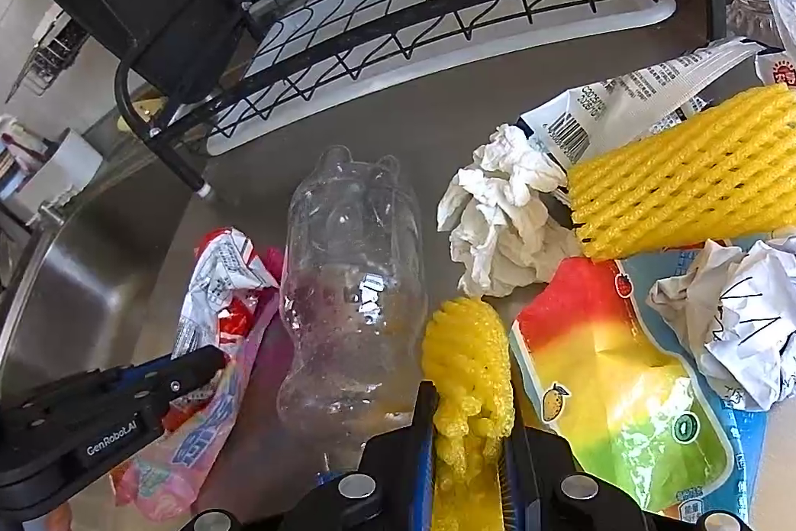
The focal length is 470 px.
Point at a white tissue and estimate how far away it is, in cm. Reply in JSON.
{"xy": [507, 244], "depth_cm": 19.6}
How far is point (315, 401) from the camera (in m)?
0.156
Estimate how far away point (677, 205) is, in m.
0.135
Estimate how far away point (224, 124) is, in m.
0.334
